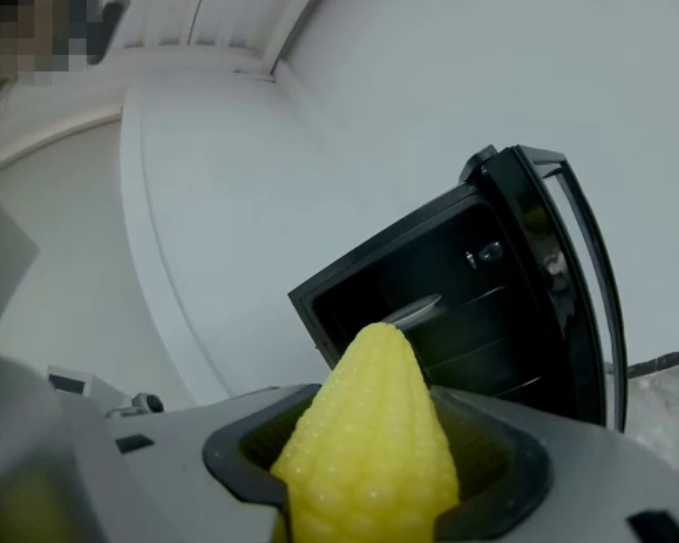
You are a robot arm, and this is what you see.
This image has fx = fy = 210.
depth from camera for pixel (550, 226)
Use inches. 5.7 inches
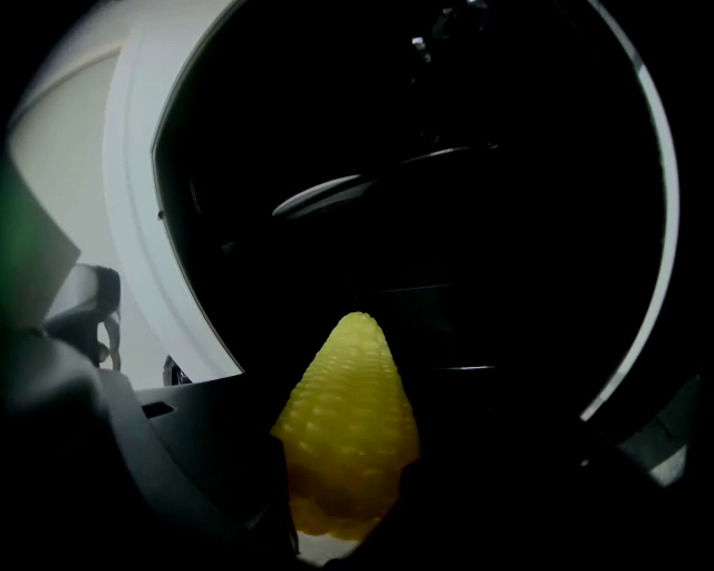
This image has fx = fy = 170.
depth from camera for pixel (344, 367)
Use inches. 3.4 inches
